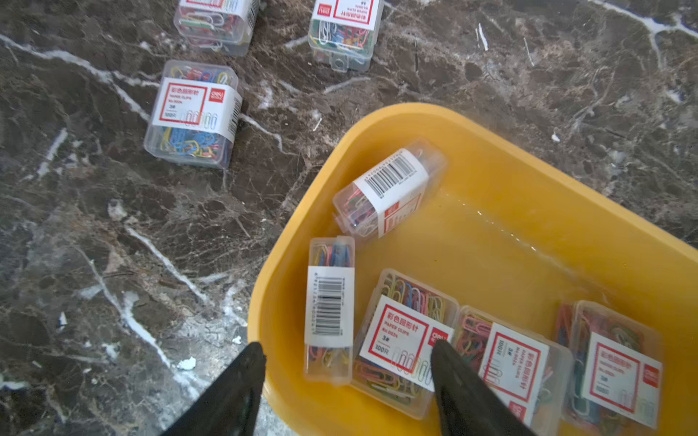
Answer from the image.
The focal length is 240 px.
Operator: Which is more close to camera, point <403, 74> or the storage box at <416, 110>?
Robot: storage box at <416, 110>
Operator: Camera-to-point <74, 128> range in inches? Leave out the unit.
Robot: 7.7
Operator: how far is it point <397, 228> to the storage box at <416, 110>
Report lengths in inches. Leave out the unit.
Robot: 3.1
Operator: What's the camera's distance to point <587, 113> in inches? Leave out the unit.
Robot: 8.2
